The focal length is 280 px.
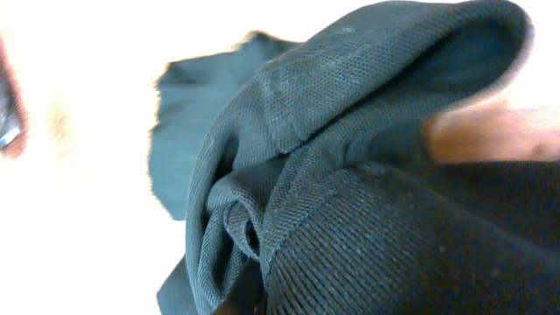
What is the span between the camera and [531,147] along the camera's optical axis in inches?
6.50

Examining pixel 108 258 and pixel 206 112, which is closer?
pixel 206 112

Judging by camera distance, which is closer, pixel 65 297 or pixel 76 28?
pixel 76 28

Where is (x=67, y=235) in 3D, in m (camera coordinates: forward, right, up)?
(0.537, -0.400, -0.152)

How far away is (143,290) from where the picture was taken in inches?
17.74

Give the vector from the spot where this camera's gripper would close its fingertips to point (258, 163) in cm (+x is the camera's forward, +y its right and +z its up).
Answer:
(2.5, -0.8, 3.2)

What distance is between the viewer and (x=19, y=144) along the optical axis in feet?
1.728

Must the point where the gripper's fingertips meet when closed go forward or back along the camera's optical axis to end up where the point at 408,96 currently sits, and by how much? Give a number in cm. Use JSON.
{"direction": "forward", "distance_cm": 2.7}

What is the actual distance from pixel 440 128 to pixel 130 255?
0.453 meters

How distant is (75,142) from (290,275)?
47.0 centimetres

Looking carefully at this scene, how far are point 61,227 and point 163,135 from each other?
39.7 cm

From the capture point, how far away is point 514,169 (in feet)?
0.538

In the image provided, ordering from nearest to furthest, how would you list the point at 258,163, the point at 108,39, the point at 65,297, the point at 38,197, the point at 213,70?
the point at 258,163, the point at 213,70, the point at 108,39, the point at 38,197, the point at 65,297

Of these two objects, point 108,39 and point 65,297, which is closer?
point 108,39

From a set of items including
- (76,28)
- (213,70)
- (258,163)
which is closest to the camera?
(258,163)

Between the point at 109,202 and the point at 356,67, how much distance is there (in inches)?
17.19

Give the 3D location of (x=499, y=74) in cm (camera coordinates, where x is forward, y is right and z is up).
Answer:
(12.4, 9.8, 3.6)

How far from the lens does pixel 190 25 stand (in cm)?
26.0

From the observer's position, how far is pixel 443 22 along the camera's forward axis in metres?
0.099

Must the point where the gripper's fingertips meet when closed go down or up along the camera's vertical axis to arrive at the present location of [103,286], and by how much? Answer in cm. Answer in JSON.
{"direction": "down", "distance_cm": 20.7}

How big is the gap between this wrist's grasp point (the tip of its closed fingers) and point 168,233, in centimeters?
31.7

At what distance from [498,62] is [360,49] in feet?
0.223

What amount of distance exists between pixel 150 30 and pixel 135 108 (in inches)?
3.69

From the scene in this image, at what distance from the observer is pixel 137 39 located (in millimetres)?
298

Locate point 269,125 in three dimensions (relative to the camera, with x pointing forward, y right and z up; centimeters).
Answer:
(11.3, -0.3, 1.2)

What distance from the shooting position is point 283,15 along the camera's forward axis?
0.215 meters

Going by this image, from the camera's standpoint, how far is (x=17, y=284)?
0.813 m
